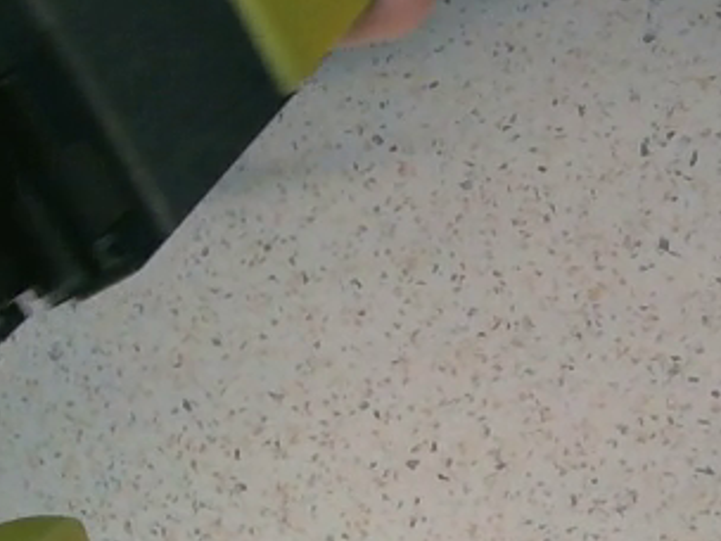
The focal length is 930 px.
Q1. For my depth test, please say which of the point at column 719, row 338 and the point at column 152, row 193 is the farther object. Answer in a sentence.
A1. I think the point at column 719, row 338.

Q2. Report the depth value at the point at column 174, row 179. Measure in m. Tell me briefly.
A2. Estimated at 0.177 meters.

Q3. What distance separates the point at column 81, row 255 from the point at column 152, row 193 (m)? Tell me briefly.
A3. Around 0.017 meters.

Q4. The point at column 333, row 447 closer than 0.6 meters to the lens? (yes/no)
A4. Yes.

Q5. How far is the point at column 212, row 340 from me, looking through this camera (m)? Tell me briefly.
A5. 0.364 meters from the camera.

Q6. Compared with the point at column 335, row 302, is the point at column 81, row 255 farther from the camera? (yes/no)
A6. No.

